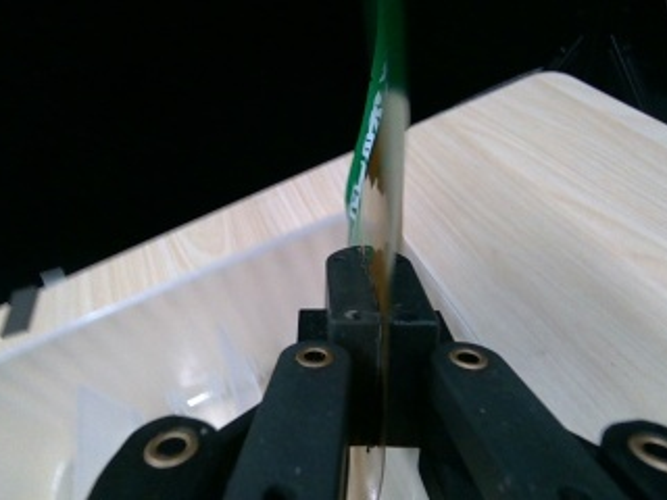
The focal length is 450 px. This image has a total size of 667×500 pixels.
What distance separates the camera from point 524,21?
1.05 meters

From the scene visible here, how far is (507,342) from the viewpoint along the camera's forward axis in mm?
264

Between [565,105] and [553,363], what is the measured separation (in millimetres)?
251

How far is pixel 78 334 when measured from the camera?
209 millimetres

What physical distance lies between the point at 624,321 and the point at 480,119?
0.21 metres

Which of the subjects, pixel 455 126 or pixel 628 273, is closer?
pixel 628 273

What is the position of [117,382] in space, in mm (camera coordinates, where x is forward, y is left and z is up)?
(236, 115, -70)

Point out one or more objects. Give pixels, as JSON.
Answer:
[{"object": "packet", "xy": [380, 178]}]

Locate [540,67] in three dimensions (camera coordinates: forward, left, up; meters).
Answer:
(1.160, -0.525, 0.463)

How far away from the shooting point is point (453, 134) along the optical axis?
0.40 metres

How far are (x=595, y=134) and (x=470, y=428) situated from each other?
15.00 inches

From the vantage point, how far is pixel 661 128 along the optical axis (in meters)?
0.36

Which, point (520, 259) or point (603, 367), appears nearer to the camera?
point (603, 367)

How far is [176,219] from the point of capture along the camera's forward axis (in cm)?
92.7

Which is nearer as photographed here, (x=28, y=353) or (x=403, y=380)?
(x=403, y=380)

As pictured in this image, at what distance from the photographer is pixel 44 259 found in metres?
0.87

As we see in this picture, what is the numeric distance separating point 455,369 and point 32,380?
0.742 feet

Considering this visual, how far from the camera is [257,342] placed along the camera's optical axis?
25.7 cm
